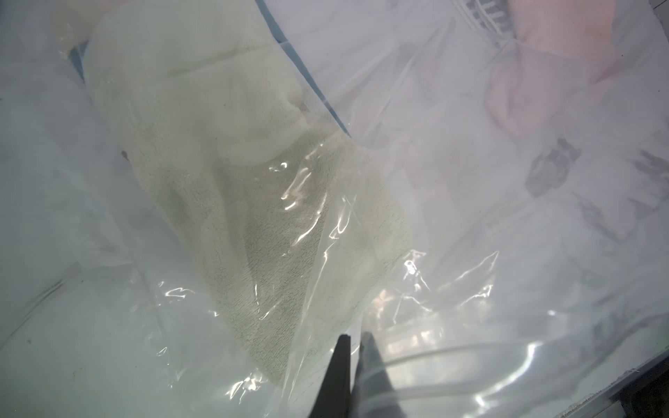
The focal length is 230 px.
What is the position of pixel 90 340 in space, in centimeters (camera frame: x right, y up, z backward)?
(-21.6, -10.5, -19.9)

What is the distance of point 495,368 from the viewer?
26.5cm

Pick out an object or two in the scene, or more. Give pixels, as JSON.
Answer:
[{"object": "folded pale cream-green terry towel", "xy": [253, 217]}]

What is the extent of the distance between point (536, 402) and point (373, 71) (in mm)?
406

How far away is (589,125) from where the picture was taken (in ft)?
1.06

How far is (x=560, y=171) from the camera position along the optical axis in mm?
309

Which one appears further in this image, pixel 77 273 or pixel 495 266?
pixel 495 266

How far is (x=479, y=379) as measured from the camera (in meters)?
0.26

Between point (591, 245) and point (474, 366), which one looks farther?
point (591, 245)

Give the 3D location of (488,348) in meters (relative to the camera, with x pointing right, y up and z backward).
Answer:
(0.164, -0.148, -0.266)

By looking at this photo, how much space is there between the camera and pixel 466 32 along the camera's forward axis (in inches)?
12.01

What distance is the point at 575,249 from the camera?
0.30 m

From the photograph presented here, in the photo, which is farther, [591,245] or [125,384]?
[591,245]

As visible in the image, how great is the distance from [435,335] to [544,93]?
0.33 m

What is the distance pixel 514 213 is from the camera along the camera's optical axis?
0.29 m

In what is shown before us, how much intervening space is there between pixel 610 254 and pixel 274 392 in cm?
44.8

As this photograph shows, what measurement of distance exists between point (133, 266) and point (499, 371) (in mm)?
389

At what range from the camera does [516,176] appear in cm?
29.7
